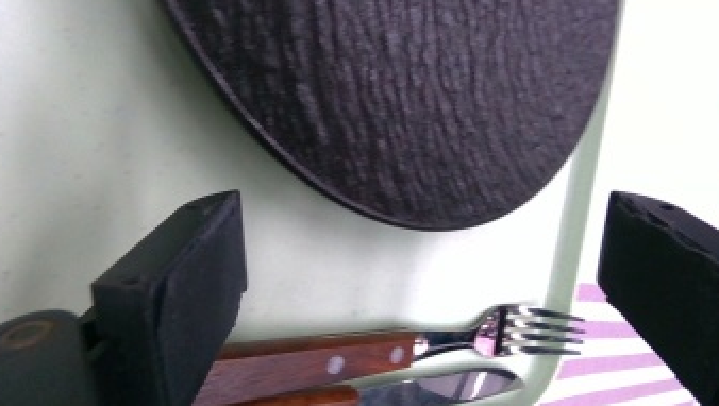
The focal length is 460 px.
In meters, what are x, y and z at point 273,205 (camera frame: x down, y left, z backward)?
(0.000, 0.025, -0.140)

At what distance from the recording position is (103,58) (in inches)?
4.33

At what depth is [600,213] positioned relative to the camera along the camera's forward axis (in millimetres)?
265

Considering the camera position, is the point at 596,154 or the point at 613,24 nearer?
the point at 613,24

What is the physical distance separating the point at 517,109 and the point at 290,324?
4.39 inches

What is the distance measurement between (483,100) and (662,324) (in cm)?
9.9

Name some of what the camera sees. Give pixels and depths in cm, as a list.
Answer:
- knife [435,387]: 18.4 cm
- plate [413,60]: 14.0 cm
- fork [513,328]: 21.6 cm

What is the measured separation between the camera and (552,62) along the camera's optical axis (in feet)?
0.593

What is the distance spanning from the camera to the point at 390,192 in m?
0.133

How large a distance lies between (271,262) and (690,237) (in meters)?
0.107

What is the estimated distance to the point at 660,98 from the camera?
0.298 metres

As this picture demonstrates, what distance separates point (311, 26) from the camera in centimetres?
11.8

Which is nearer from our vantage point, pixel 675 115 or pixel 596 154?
pixel 596 154

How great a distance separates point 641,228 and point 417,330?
0.112 metres

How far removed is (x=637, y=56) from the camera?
27.4 cm

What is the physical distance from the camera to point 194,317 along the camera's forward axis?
7.2cm

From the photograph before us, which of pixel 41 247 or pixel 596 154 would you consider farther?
pixel 596 154

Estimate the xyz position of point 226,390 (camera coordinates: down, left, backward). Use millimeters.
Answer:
(50, 35, -126)
